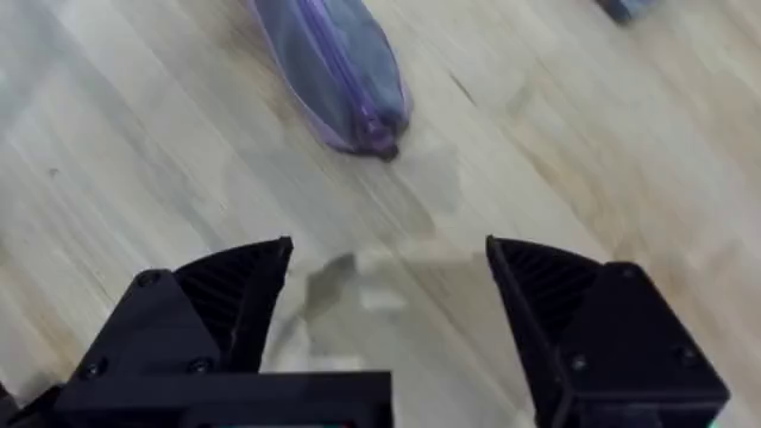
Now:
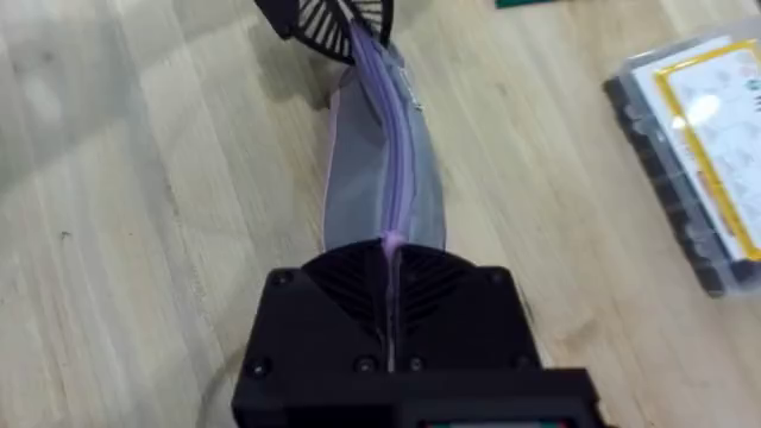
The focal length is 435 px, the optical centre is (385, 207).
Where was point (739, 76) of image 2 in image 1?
out of view
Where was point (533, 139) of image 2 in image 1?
out of view
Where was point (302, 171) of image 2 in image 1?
[233, 49]
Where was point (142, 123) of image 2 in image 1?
[78, 56]
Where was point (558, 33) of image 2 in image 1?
out of view
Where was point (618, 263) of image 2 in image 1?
[537, 31]
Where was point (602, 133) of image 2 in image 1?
out of view
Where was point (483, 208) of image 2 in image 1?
[403, 25]
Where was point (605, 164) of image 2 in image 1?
out of view
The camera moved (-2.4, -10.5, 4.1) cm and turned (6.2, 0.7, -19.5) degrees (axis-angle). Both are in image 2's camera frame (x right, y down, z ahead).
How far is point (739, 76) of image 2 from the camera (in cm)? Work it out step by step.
Same point in image 1: out of view, so can't triangulate
Estimated depth: about 34.7 cm
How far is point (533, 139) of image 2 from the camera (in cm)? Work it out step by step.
Same point in image 1: out of view, so can't triangulate
Estimated depth: about 36.6 cm
